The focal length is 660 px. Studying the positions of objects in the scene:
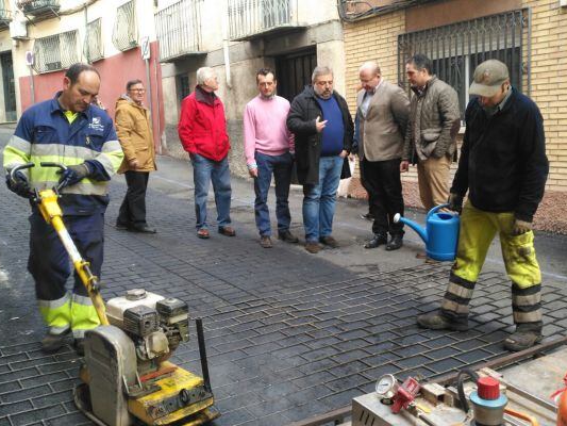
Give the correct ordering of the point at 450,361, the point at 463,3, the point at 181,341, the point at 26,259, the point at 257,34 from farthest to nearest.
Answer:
the point at 257,34
the point at 463,3
the point at 26,259
the point at 450,361
the point at 181,341

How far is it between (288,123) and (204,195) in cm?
156

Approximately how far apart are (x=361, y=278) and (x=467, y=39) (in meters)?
4.38

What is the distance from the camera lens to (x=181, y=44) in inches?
624

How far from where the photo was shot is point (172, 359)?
14.0 feet

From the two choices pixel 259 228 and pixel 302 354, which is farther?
pixel 259 228

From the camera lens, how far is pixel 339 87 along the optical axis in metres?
11.0

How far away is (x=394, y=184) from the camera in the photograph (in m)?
7.10

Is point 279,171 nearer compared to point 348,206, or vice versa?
point 279,171

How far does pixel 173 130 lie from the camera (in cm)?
1732

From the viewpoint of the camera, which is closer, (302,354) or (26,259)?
(302,354)

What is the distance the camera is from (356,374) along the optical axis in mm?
3969

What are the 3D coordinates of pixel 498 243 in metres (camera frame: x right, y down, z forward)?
(2.40, 0.34, 7.33)

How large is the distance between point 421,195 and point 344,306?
7.34 ft

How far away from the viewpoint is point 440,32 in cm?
919

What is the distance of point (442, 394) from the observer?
270 centimetres

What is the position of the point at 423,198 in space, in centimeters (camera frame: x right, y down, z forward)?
(150, -15, 704)

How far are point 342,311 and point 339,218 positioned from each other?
4168 mm

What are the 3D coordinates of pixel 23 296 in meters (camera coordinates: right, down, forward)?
(-2.21, 0.71, 5.69)

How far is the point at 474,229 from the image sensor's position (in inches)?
178

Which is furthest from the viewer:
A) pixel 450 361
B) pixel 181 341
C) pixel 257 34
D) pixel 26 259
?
pixel 257 34

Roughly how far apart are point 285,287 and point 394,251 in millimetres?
1770

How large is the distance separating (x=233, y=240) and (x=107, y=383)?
184 inches
